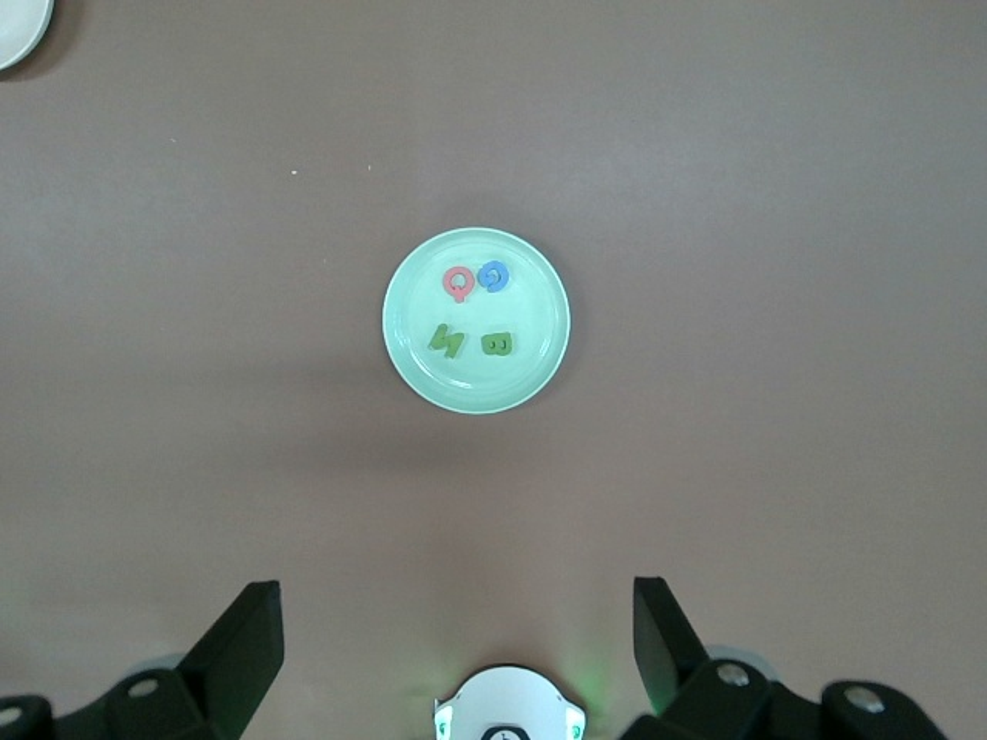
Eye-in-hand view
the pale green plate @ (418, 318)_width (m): 0.199
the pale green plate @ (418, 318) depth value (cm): 65.3
